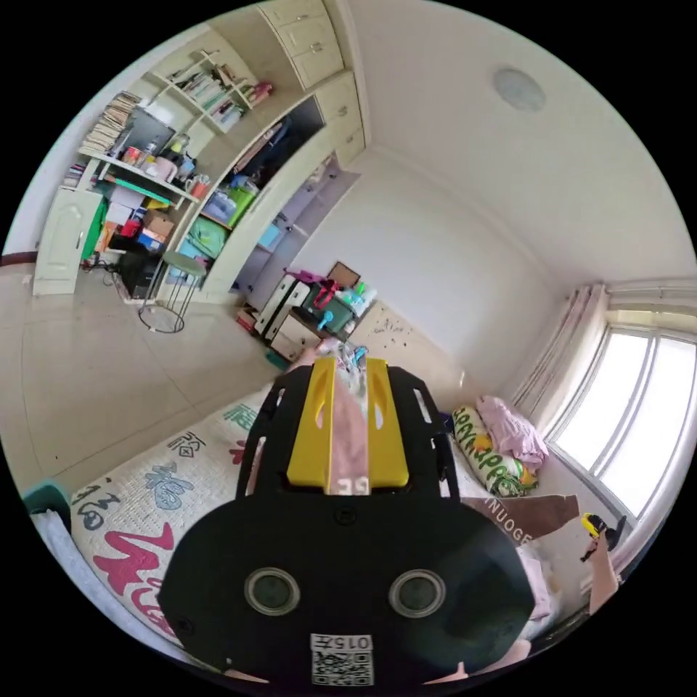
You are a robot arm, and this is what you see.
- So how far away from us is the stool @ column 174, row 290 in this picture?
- 179cm
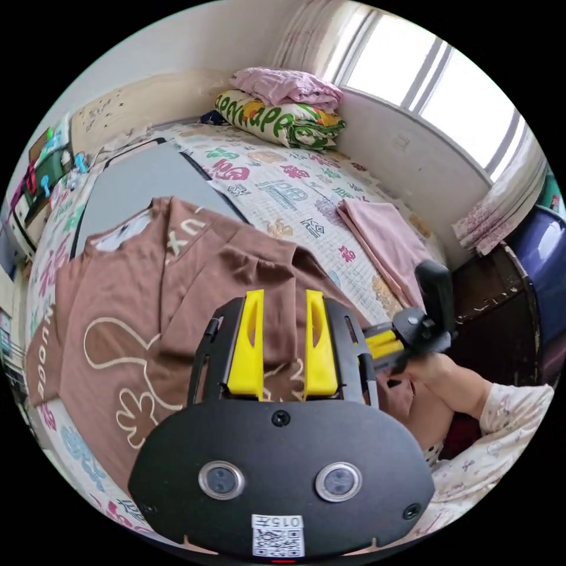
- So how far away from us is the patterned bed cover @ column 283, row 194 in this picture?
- 59cm
